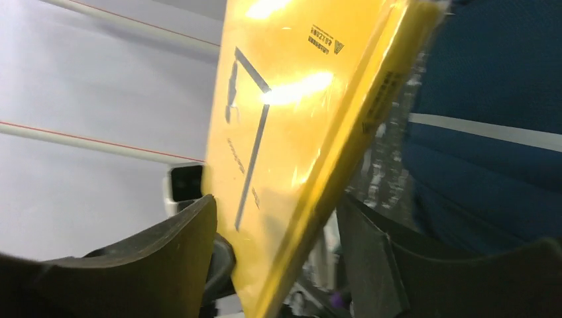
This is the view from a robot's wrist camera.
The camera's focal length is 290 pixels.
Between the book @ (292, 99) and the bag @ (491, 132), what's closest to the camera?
the book
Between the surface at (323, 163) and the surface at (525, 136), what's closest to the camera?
the surface at (323, 163)
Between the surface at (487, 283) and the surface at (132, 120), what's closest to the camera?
the surface at (487, 283)
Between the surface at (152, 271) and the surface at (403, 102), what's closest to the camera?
the surface at (152, 271)
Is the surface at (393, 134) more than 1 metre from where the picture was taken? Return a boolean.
false
